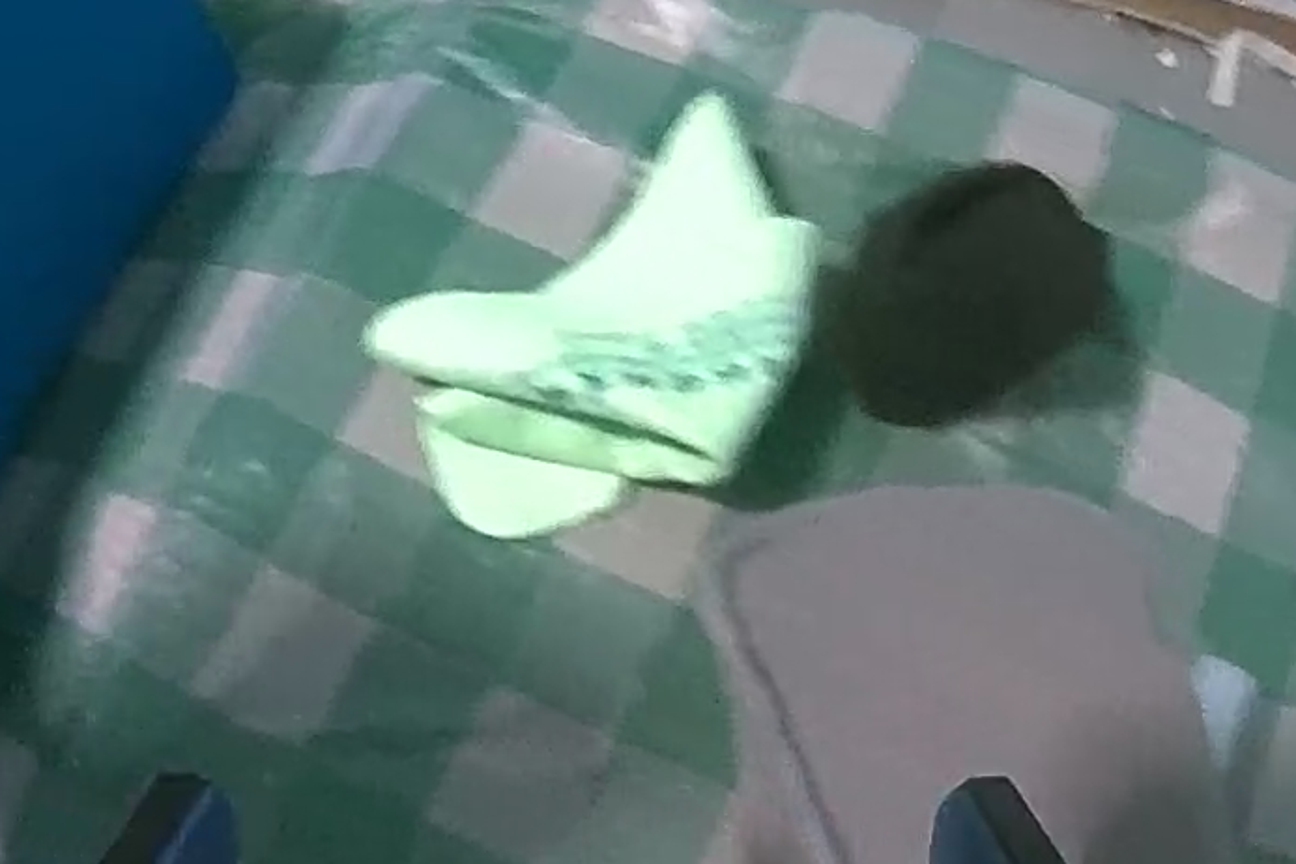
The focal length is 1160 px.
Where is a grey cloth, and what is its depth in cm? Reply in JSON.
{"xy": [909, 644], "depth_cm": 23.1}
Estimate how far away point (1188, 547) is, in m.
0.257
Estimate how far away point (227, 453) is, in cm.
26.9
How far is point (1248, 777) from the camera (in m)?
0.236
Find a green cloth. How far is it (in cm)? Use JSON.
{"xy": [649, 358], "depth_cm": 24.8}
